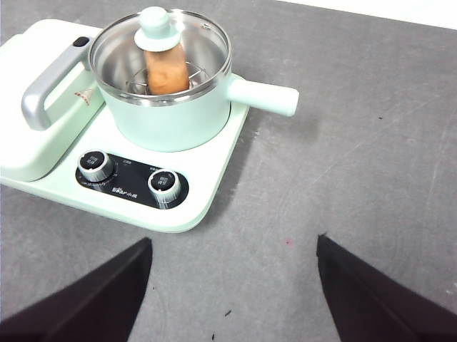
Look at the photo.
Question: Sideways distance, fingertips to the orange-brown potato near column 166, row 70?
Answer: It comes to 7.6 cm left.

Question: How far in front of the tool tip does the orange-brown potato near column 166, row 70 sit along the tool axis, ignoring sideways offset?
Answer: Approximately 27.1 cm.

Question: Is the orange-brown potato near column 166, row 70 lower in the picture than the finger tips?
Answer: No.

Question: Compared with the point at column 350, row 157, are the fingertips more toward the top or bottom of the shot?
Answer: The fingertips are nearer the bottom of the shot than the point at column 350, row 157.

